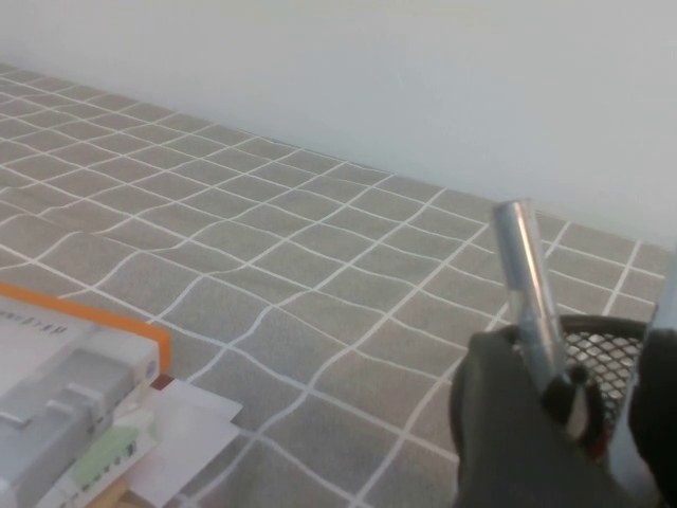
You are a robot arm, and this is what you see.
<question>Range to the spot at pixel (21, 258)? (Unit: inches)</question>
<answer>14.4 in</answer>
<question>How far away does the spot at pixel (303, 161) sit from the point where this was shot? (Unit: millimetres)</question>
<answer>545 mm</answer>
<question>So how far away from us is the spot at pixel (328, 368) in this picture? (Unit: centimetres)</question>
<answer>30.2 cm</answer>
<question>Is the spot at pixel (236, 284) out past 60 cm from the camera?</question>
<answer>no</answer>
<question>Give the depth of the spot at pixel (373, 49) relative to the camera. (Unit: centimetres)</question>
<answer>50.0 cm</answer>
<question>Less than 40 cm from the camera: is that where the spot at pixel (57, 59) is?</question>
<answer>no</answer>
